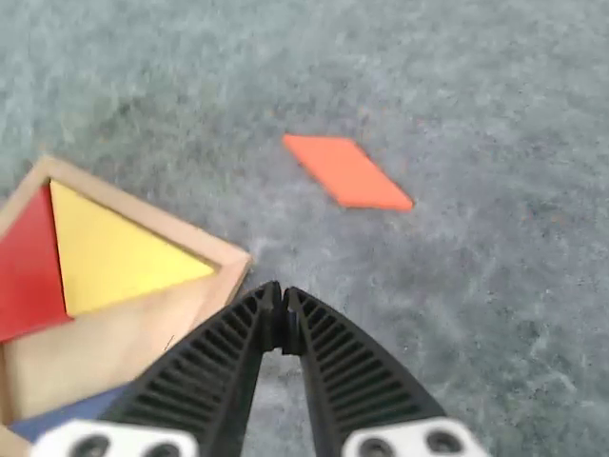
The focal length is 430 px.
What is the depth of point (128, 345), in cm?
20.0
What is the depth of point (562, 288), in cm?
20.7
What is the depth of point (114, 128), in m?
0.239
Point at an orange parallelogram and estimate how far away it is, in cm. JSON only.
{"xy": [347, 171], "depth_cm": 22.2}
